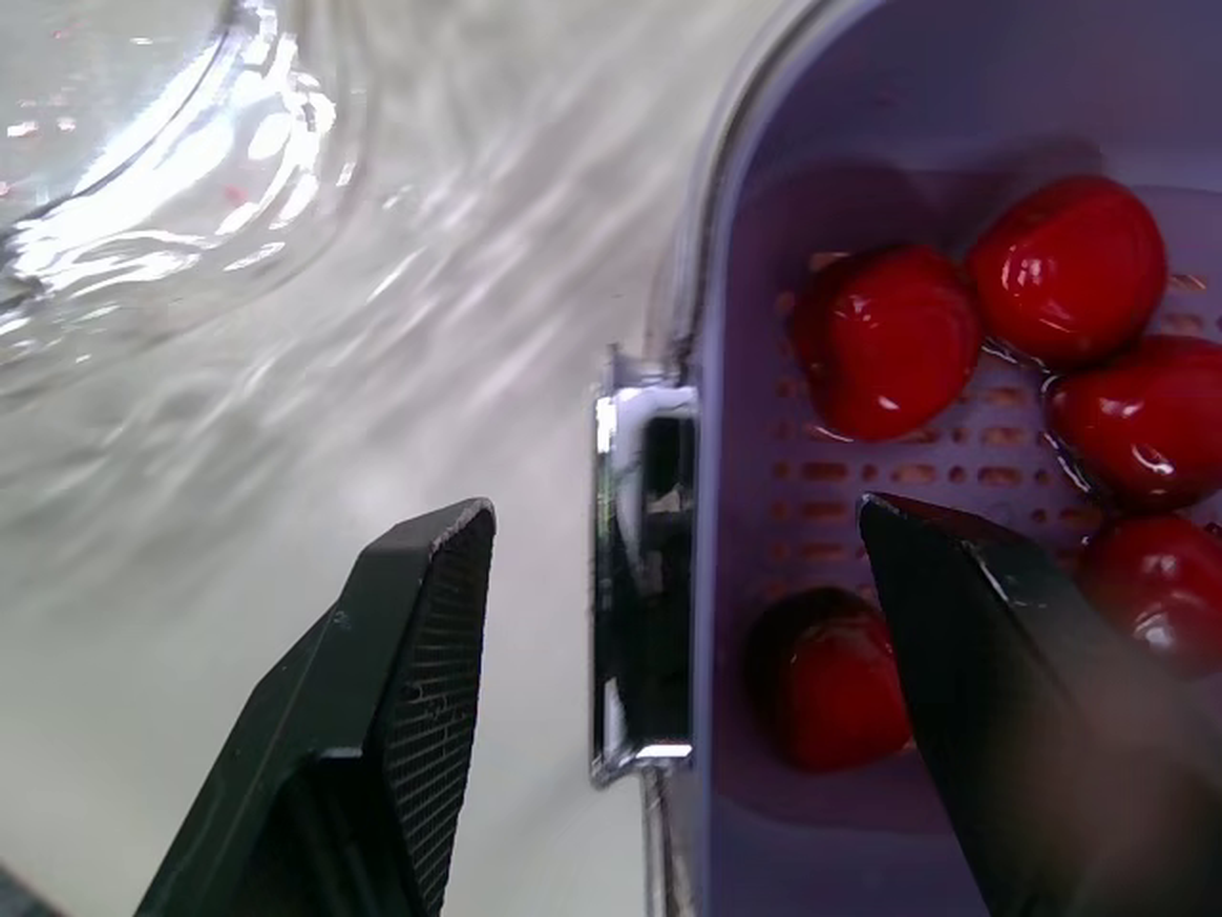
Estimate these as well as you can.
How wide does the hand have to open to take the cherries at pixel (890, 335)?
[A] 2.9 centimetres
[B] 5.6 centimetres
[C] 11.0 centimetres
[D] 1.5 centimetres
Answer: A
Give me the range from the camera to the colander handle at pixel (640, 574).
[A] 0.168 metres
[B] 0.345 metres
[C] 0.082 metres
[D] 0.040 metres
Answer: C
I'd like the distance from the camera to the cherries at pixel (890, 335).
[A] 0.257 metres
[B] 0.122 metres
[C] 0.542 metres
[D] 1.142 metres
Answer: B
